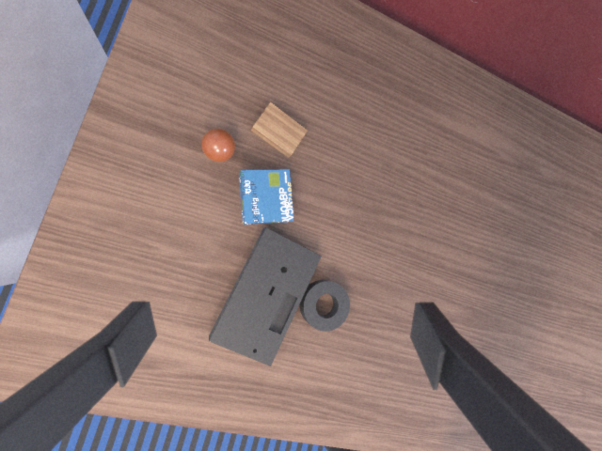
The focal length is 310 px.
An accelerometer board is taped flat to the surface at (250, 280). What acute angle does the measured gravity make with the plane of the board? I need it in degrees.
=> 90
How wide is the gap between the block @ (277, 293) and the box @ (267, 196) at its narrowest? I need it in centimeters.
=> 0.6
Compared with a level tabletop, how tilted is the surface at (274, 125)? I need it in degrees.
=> 0
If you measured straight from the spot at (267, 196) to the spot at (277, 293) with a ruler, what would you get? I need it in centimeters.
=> 12.2
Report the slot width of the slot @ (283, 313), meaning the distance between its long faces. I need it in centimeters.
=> 1.7
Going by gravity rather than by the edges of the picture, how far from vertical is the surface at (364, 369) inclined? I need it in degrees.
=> 90
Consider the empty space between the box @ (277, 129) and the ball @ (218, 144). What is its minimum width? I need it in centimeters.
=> 3.2
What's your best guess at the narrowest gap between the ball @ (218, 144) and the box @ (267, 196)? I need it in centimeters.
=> 2.1
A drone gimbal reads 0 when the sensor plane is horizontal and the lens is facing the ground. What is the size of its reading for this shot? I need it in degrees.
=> 17
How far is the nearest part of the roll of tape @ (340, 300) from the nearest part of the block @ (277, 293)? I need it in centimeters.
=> 0.5
